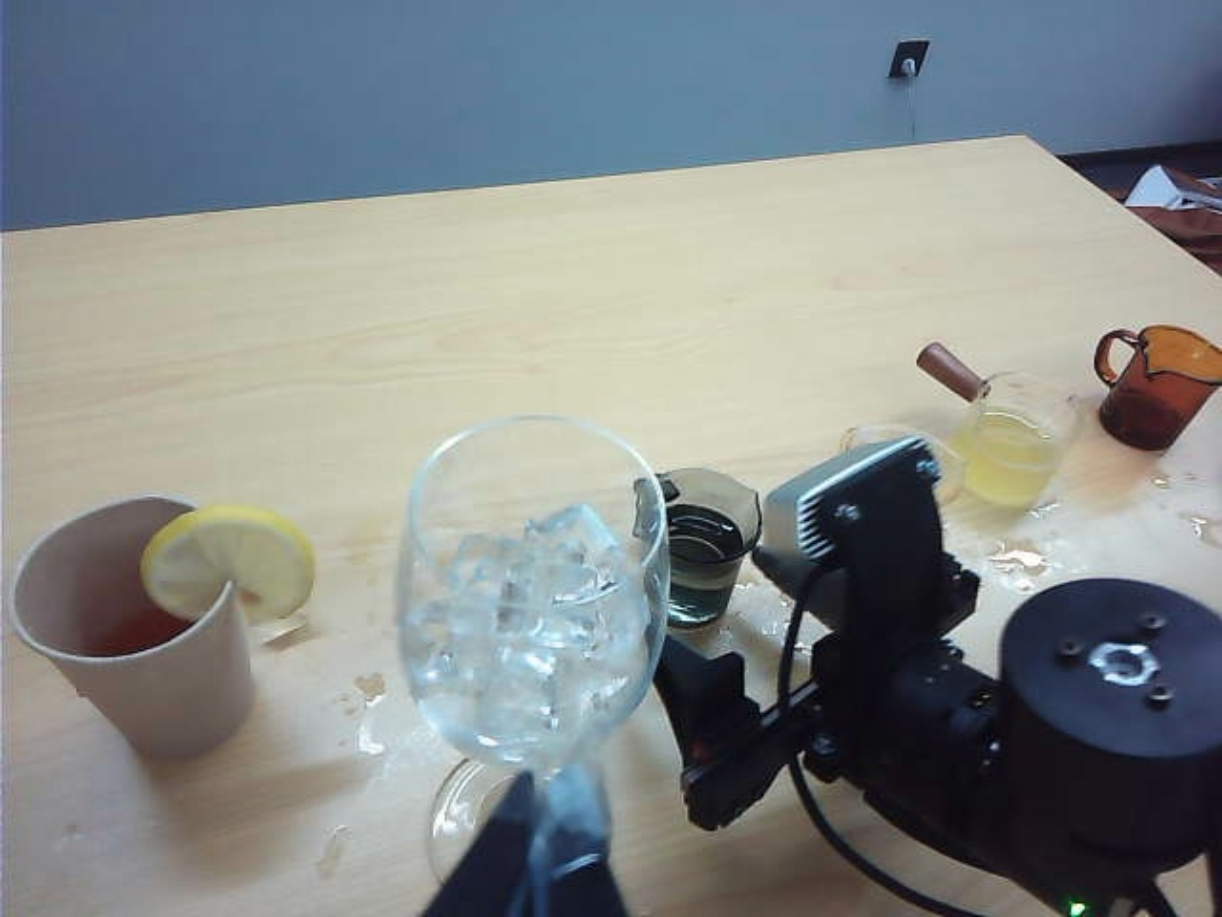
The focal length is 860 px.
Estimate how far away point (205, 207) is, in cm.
165.6
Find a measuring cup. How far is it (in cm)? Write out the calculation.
Position in the image: (1173, 373)
Edge pixels: (1158, 325), (1158, 449)
Span in pixels = 449 - 325 = 124 px
Physical span ≈ 8.0 cm
Distance = focal length × physical span / span in pixels = 860 × 8.0 / 124 = 55.5 cm
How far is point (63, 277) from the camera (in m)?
0.579
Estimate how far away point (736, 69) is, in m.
1.941
